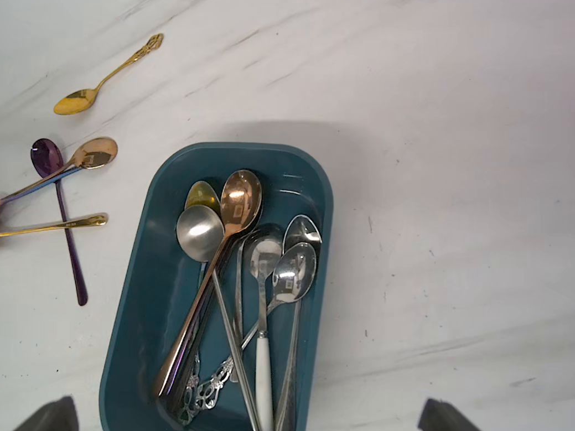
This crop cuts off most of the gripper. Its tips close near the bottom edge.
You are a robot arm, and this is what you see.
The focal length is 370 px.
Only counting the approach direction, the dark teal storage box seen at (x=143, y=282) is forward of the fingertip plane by 21 centimetres.
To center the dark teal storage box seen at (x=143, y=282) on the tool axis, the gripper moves 9 centimetres to the left and 11 centimetres down.
